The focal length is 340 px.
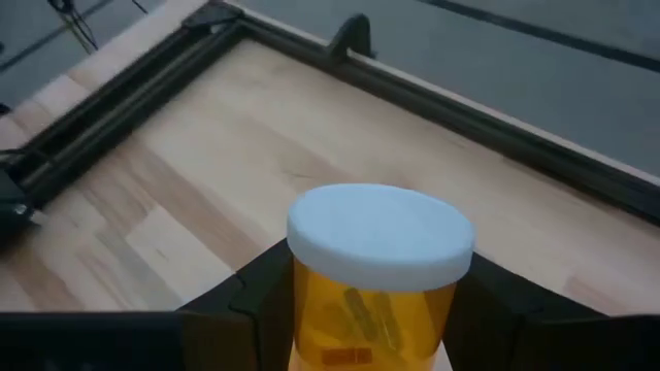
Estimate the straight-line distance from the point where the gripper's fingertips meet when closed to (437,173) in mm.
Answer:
212

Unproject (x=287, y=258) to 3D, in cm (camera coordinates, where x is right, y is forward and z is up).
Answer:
(-1.1, 8.3, -1.8)

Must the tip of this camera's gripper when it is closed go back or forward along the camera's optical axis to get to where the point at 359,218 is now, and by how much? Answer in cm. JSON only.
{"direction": "back", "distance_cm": 2.6}

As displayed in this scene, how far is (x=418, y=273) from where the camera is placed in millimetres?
68

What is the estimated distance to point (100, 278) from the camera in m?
0.291

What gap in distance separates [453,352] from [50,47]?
2.182 meters

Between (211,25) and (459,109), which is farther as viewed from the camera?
(211,25)

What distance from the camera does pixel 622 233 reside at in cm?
25.6

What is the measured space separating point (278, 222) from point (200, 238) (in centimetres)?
7.2

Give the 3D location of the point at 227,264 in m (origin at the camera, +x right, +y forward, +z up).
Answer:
(-0.088, 0.283, -0.065)

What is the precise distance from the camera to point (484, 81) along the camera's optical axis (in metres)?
1.433

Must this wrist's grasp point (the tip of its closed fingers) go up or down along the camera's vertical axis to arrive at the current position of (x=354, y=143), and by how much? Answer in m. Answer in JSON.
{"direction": "up", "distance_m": 0.061}

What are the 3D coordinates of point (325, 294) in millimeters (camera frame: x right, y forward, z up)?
(-1, 72, -23)

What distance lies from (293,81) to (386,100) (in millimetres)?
108

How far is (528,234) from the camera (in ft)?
0.867

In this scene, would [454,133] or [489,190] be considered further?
[454,133]

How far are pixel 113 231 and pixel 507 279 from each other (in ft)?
1.123

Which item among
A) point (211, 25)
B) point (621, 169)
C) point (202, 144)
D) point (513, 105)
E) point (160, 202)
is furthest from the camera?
point (513, 105)

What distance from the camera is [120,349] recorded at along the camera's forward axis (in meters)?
0.036

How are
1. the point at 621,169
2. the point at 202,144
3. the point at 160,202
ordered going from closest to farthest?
1. the point at 621,169
2. the point at 160,202
3. the point at 202,144

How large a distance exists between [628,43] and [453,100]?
169.8cm

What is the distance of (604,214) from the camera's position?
0.868 ft

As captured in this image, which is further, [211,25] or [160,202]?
[211,25]

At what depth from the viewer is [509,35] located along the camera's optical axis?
5.103 feet

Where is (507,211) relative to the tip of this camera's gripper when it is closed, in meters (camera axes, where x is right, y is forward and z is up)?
(0.135, 0.167, -0.002)

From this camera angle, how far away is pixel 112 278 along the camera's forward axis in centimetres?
28.9

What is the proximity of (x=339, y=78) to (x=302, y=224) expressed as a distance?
0.319m
